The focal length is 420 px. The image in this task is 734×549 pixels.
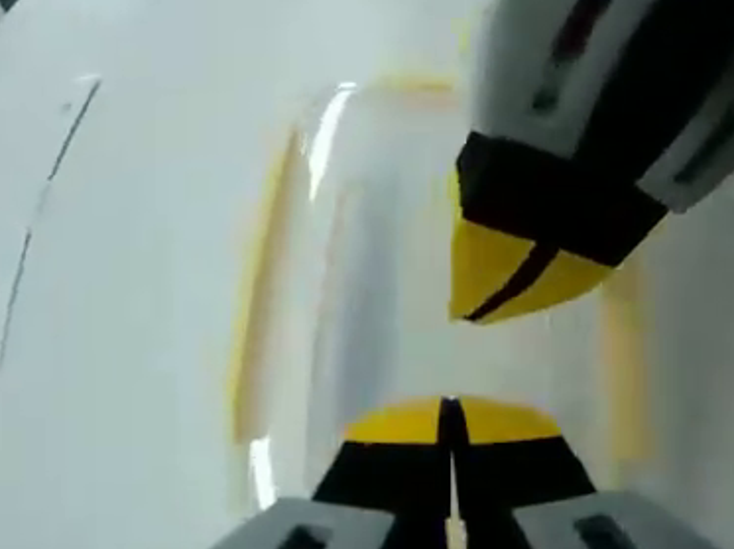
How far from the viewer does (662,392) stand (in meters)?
0.185

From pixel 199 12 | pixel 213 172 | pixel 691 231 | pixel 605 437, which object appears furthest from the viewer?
pixel 199 12

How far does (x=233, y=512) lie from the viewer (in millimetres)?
202

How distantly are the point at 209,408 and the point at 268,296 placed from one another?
77mm

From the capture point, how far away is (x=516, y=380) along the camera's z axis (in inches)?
8.00

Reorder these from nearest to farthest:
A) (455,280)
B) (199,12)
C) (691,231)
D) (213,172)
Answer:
(455,280)
(691,231)
(213,172)
(199,12)

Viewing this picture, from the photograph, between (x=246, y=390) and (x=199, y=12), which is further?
(x=199, y=12)

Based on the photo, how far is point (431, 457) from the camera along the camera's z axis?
7.9cm

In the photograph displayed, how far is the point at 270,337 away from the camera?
23.0 cm

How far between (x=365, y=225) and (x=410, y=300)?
0.171 ft

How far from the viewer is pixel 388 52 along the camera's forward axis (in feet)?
0.939

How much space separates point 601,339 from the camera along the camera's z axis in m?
0.201

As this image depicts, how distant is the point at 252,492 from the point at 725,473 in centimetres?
27.3

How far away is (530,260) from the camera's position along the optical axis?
0.332 feet

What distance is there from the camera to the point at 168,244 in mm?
259

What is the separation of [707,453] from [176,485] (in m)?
0.311

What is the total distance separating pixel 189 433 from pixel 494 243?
8.34 inches

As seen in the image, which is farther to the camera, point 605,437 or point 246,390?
point 246,390

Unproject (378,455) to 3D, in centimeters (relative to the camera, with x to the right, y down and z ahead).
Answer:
(0.1, 3.8, 8.1)

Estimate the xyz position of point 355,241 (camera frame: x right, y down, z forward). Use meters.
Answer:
(-0.007, -0.019, 0.241)

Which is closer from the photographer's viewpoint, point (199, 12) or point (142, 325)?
point (142, 325)

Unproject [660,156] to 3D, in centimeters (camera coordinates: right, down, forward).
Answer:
(6.6, -2.5, 7.4)

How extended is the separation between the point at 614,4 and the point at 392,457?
9.8 cm
